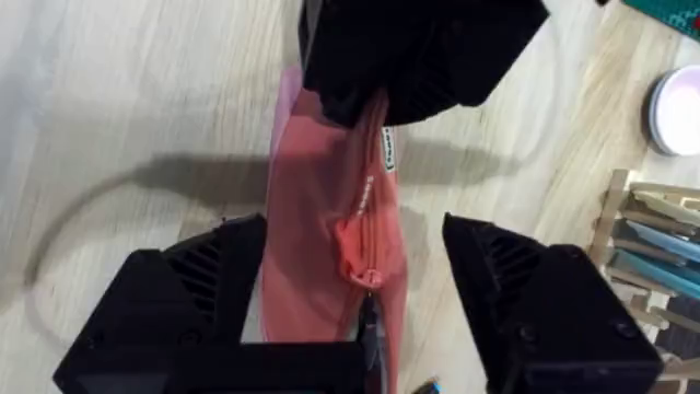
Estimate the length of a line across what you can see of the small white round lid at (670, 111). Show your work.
True span: about 7.4 cm
Endpoints: (670, 70), (670, 155)
Apparent span = 155 - 70 = 85 px
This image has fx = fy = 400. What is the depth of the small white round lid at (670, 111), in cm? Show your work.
Distance from the camera = focal length * true span / apparent span = 400 * 7.4 / 85 = 34.8 cm
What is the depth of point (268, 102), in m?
0.271
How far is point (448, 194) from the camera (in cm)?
31.7
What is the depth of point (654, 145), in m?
0.365
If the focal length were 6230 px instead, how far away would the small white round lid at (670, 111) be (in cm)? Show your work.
Distance from the camera = focal length * true span / apparent span = 6230 * 7.4 / 85 = 542.4 cm
